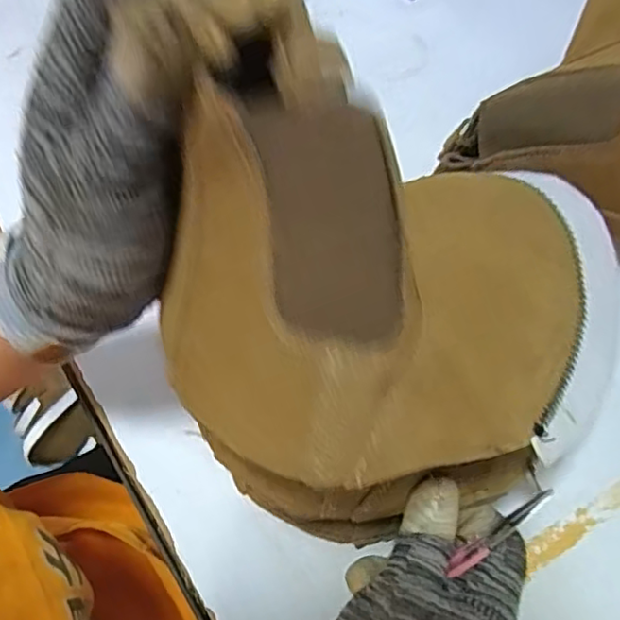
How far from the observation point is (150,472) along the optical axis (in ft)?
1.182

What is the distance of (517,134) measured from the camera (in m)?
0.395

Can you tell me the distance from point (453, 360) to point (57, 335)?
164 mm

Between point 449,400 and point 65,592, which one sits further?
point 65,592

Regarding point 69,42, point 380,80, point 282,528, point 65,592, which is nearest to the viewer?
point 69,42

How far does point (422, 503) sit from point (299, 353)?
12.2 cm

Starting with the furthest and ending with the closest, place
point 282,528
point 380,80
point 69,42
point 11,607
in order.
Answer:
point 380,80 → point 282,528 → point 11,607 → point 69,42

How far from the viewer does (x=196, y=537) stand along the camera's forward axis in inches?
13.57

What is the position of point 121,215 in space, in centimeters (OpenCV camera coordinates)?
(-6.4, -3.1, 21.3)

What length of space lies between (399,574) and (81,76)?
222 millimetres

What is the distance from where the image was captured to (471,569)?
0.916 feet

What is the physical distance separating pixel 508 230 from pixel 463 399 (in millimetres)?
95

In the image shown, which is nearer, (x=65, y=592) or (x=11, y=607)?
(x=11, y=607)

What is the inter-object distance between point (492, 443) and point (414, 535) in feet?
0.193

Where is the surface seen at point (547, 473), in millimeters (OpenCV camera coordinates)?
(135, 97, 375)

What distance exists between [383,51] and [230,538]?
0.417 m

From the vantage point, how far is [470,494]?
0.999 ft

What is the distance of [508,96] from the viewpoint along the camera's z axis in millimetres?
386

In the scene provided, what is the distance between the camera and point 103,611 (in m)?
0.384

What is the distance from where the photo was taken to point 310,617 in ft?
1.047

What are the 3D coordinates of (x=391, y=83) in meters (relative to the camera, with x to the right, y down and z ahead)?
(0.060, -0.174, 0.543)

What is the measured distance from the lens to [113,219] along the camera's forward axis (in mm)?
213

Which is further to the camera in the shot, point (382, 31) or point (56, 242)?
point (382, 31)
